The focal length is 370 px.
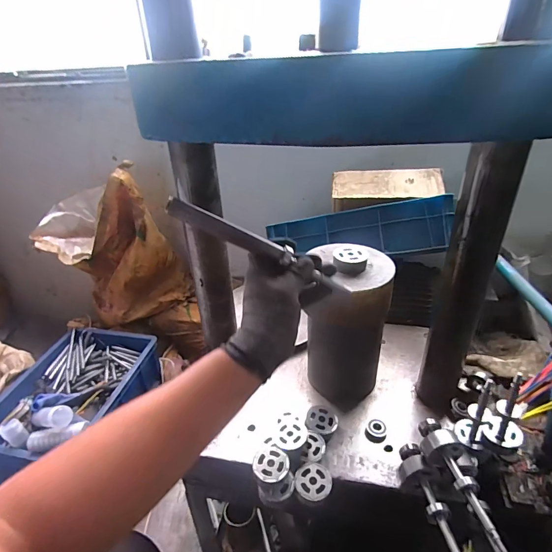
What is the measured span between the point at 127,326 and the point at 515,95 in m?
1.228

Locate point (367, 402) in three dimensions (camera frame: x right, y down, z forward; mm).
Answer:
(168, 232, 676)

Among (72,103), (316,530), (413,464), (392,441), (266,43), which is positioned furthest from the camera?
(72,103)

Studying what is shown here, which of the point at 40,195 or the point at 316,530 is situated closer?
the point at 316,530

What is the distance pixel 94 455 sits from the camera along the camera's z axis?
0.313 meters

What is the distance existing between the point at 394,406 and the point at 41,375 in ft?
3.058

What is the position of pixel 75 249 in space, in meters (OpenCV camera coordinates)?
(-0.641, -0.086, 1.180)

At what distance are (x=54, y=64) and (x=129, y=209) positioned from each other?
930 millimetres

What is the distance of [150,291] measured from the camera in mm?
1275

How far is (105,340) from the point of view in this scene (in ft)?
3.778

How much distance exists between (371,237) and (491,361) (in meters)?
0.367

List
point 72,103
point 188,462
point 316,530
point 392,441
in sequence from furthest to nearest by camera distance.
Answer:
point 72,103, point 316,530, point 392,441, point 188,462

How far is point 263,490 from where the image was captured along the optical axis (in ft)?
1.738

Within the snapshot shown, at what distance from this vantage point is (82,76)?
45.76 inches

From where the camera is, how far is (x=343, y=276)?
0.561 metres

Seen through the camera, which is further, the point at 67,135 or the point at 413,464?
the point at 67,135

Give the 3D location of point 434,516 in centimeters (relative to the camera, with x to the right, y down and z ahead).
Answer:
(20.2, 30.6, 47.0)

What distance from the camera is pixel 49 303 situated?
1778 millimetres

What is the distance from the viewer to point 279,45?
105.7 centimetres

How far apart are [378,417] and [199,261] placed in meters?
0.412

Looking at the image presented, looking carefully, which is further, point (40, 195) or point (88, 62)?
point (88, 62)

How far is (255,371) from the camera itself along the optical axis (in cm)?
38.0

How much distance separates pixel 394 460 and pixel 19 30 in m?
1.847
